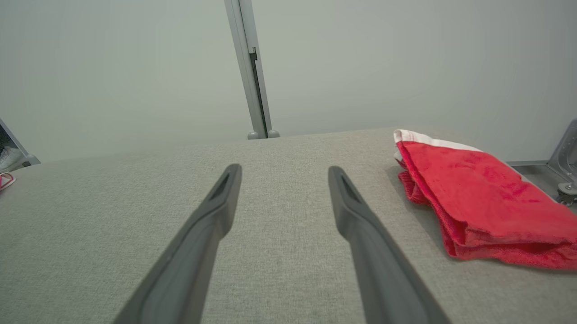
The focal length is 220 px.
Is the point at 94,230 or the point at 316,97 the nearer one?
the point at 94,230

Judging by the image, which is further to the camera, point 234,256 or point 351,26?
point 351,26

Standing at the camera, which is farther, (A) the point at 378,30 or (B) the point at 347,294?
(A) the point at 378,30

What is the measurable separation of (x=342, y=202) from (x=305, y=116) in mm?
640

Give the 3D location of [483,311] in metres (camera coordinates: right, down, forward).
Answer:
(0.156, 0.121, 0.164)

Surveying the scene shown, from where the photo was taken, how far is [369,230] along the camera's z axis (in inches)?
2.80

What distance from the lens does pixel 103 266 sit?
0.228 m

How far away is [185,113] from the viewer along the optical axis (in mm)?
722

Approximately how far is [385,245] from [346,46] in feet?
2.047

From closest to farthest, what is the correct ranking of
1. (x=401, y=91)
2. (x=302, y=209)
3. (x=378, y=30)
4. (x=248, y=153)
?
(x=302, y=209)
(x=248, y=153)
(x=378, y=30)
(x=401, y=91)

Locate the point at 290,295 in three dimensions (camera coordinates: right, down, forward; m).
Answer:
(0.003, 0.118, 0.188)

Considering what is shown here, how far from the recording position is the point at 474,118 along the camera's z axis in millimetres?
660

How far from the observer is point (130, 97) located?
0.701m

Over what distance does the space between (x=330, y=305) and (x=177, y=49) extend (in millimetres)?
701

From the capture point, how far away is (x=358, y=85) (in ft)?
2.085

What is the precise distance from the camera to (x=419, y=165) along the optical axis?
0.800 ft

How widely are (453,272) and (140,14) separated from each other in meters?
0.817

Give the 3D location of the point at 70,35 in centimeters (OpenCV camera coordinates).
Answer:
(-62.5, -35.7, 60.2)

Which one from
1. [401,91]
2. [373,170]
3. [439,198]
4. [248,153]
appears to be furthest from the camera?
[401,91]

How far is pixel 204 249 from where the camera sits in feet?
0.219

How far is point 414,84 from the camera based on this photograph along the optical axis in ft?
2.040

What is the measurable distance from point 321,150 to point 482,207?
0.224 metres

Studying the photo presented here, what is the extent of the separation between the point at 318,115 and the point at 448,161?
1.553 feet
